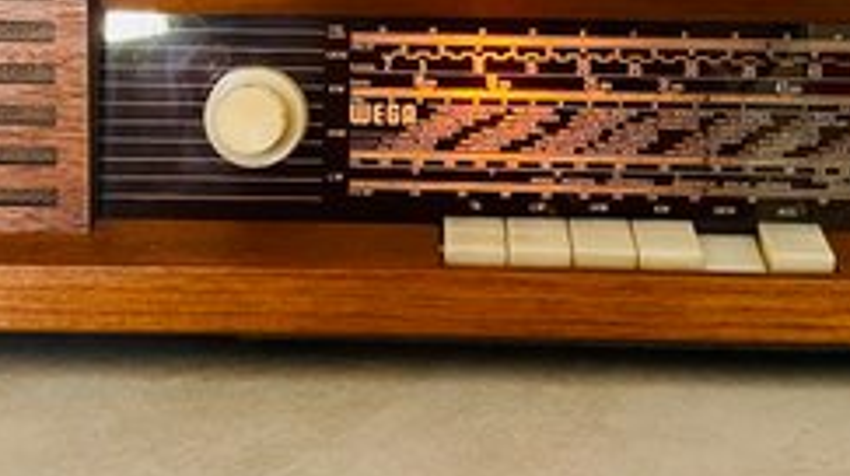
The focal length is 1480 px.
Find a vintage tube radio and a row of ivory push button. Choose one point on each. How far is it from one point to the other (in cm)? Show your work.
Vintage tube radio: at (445, 15), depth ≈ 50.2 cm
Row of ivory push button: at (631, 246), depth ≈ 48.6 cm
Offset across the image ≈ 9.7 cm
Depth offset = 50.2 − 48.6 = 1.6 cm
Distance = √(offset across the image² + depth offset²) = √(9.7² + 1.6²) = 9.8 cm
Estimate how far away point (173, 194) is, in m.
0.51
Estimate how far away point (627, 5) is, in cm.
50.0
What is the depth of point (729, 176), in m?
0.50
